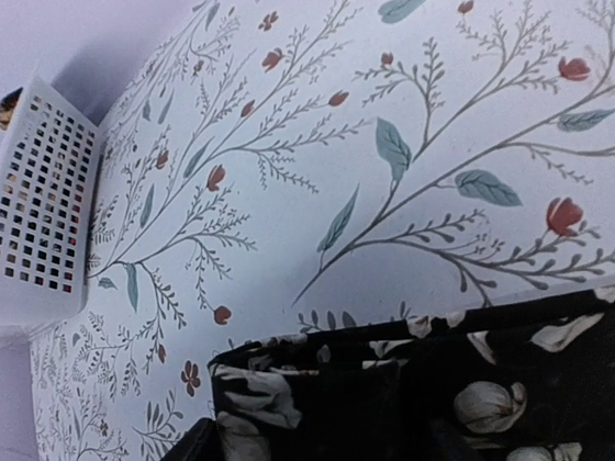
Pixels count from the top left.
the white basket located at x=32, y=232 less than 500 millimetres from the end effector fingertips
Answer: yep
